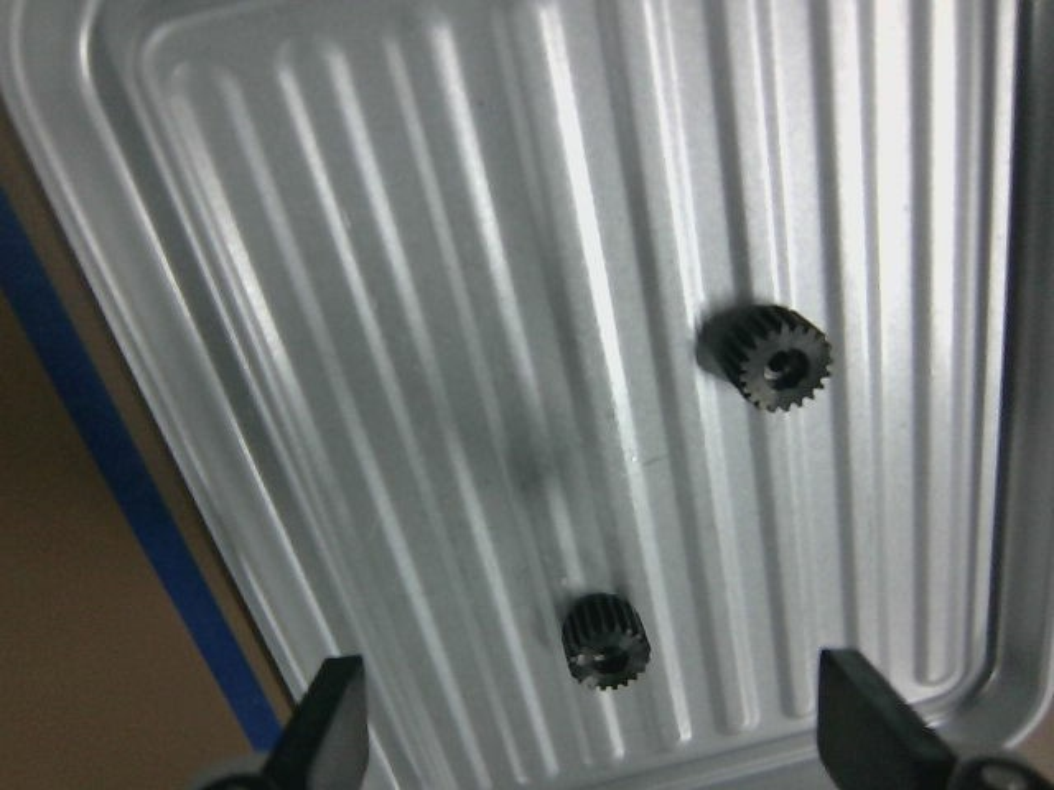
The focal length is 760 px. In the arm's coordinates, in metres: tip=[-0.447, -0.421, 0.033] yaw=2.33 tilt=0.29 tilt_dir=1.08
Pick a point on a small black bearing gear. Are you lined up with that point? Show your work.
Small black bearing gear: at (605, 641)
Spot straight below the gripper: (563, 572)
Offset right in the image ≈ 0.010 m
Offset up in the image ≈ -0.013 m
Image right, in the arm's axes = (cos(yaw), sin(yaw)) = (cos(2.33), sin(2.33)) = (-0.688, 0.725)
Image up, in the arm's axes = (-sin(yaw), cos(yaw)) = (-0.725, -0.688)
Move = offset right * image right + offset up * image up = 0.010 * (-0.688, 0.725) + (-0.013) * (-0.725, -0.688) = (0.003, 0.016) m
Target = tip + move = (-0.447, -0.421) + (0.003, 0.016) = (-0.444, -0.405) m
Length of the move = sqrt(0.003^2 + 0.016^2) = 0.016 m
Lined up (within 0.02 m)? 0.016 < 0.02, so yes
